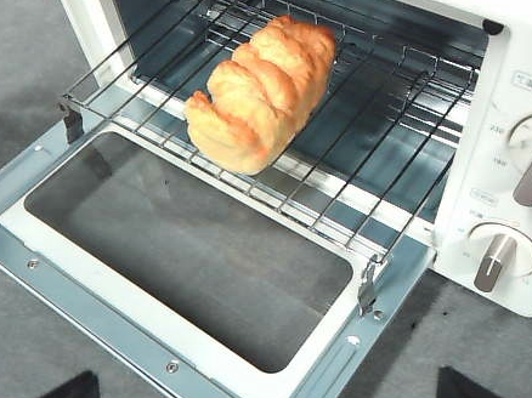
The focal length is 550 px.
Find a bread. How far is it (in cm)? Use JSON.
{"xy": [266, 90], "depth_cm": 31.5}
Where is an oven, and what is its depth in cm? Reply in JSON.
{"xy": [469, 148], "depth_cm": 25.6}
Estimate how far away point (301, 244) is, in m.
0.40
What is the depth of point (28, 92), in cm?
50.9
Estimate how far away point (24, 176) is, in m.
0.40
